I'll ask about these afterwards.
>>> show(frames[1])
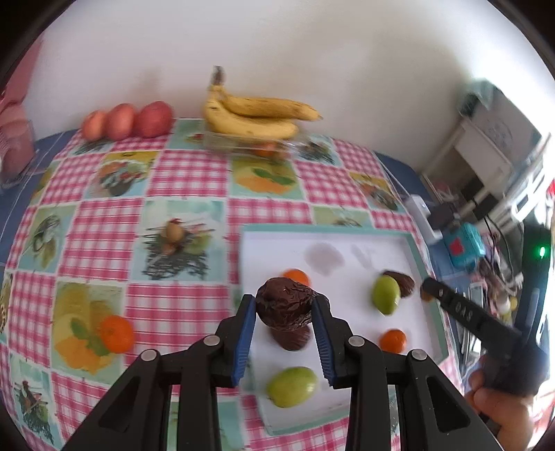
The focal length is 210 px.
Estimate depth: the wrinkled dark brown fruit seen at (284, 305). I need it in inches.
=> 4.5 inches.
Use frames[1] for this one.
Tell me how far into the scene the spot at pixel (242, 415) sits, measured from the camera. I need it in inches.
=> 6.3 inches.
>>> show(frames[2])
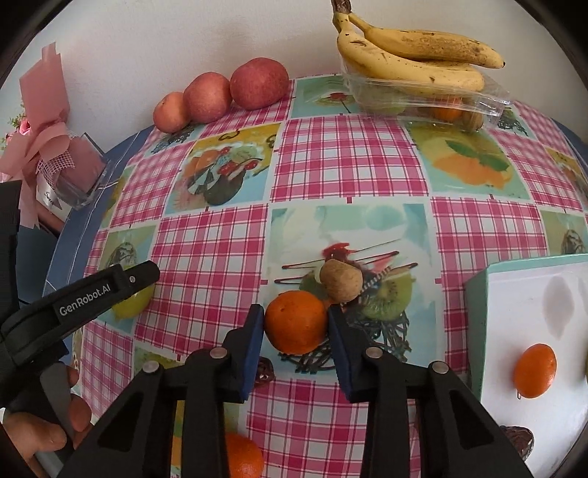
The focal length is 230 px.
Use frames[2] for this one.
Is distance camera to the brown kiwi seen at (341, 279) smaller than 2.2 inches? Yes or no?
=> No.
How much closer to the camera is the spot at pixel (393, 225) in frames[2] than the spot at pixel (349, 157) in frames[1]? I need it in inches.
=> 12.4 inches.
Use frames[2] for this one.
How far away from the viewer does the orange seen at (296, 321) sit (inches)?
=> 4.2 inches.
